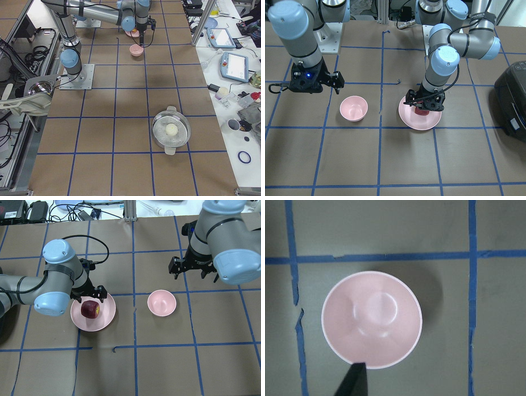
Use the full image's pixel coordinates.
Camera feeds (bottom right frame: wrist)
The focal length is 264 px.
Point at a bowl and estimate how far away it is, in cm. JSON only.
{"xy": [372, 319], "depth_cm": 36.1}
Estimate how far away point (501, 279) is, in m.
0.355
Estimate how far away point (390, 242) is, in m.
0.350
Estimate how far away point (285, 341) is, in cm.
37.0
